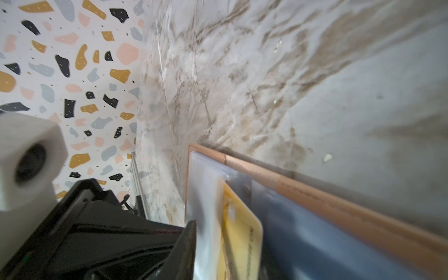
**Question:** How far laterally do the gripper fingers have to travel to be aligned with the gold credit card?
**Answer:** Measured sideways from the fingers, the position of the gold credit card is 0.011 meters right.

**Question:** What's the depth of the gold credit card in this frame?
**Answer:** The gold credit card lies at roughly 0.086 meters from the camera.

